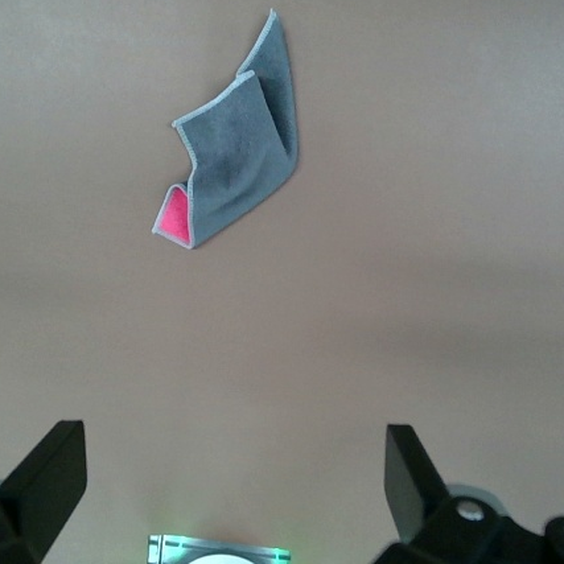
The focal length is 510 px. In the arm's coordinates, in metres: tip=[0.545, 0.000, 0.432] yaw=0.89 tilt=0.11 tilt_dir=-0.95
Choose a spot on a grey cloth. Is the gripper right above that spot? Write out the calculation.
Grey cloth: pixel (239, 138)
Where the gripper would land: (271, 219)
Offset right in the picture: about -0.032 m
Offset up in the picture: about 0.091 m
Picture right, in the arm's axes = (cos(yaw), sin(yaw)) = (cos(0.89), sin(0.89)) = (0.629, 0.777)
Picture up, in the arm's axes = (-sin(yaw), cos(yaw)) = (-0.777, 0.629)
Move = offset right * picture right + offset up * picture up = -0.032 * (0.629, 0.777) + 0.091 * (-0.777, 0.629) = (-0.091, 0.032) m
Target = tip + move = (0.545, 0.000) + (-0.091, 0.032) = (0.454, 0.032) m
Distance to move = sqrt((-0.091)^2 + 0.032^2) = 0.096 m
Lined up (within 0.02 m)? 0.096 >= 0.02, so no
